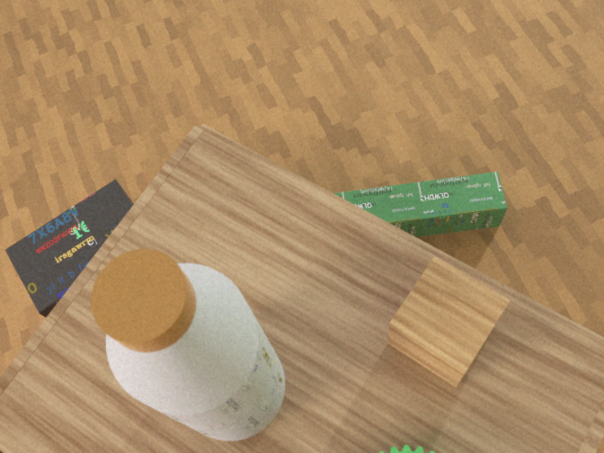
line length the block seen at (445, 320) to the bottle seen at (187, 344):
13.7 centimetres.
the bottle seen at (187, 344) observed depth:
22.1 centimetres.
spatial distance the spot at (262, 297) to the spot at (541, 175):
42.9 centimetres.
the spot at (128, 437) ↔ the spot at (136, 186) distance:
42.6 centimetres.
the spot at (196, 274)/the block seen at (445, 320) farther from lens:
The block seen at (445, 320).
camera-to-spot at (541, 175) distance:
69.4 centimetres.
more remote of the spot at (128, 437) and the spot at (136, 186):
The spot at (136, 186).
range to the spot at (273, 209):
38.6 centimetres.
